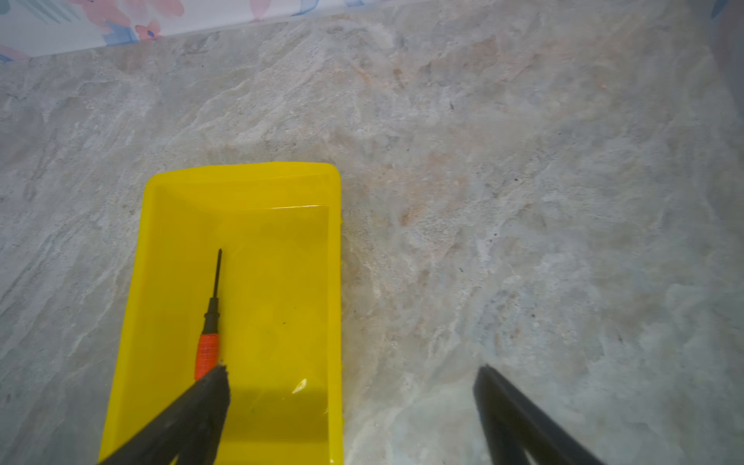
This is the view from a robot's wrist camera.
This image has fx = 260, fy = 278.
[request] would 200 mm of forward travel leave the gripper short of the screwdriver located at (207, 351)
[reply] no
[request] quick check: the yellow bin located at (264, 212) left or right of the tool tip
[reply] left
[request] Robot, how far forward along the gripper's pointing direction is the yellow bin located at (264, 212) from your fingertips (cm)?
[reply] 21.7 cm
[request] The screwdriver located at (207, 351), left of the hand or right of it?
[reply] left
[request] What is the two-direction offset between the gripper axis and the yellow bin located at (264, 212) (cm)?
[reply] left 10.1 cm; down 2.9 cm
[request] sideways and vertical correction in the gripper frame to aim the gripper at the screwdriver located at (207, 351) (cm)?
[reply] left 14.2 cm; down 12.6 cm
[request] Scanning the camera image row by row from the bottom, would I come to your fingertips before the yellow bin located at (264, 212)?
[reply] yes
